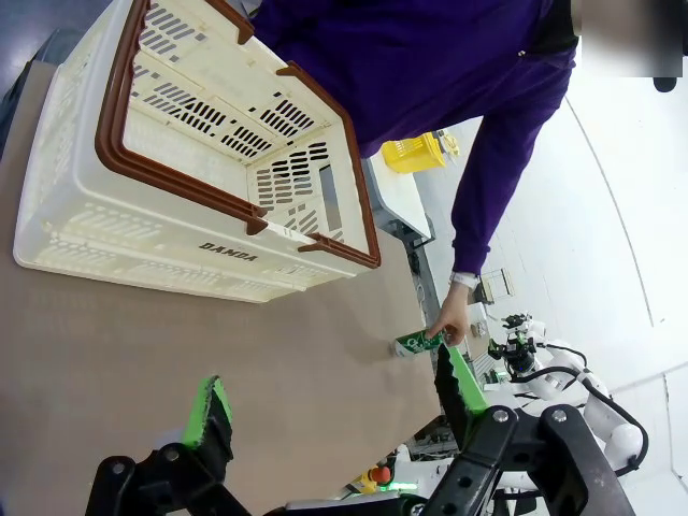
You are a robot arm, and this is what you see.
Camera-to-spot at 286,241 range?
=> 35.5 centimetres
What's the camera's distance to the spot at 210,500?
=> 8.8 centimetres
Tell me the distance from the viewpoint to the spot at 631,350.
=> 346.7 centimetres
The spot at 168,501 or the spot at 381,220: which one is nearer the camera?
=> The spot at 168,501
